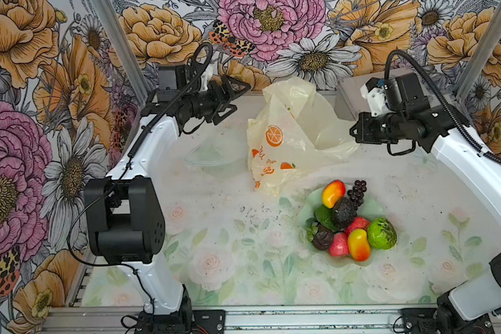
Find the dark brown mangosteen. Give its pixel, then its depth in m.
(323, 239), 0.808 m
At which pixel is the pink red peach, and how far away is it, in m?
(339, 247), 0.814 m
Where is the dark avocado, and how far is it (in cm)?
(345, 210), 83.0 cm
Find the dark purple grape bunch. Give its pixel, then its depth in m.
(356, 194), 0.905 m
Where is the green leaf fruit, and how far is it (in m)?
(324, 215), 0.864 m
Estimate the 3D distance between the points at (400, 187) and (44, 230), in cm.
92.5
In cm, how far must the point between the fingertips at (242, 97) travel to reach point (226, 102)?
10.1
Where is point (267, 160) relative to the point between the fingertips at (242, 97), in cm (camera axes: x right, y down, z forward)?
6.5, 17.0, 1.5
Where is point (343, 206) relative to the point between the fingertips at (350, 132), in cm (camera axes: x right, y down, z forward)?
-1.4, 18.7, 1.7
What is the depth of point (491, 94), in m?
1.117
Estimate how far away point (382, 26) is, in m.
1.078
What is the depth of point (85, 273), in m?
0.849
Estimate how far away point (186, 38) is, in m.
1.109
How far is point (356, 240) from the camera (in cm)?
78.8
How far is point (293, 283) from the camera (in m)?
0.819
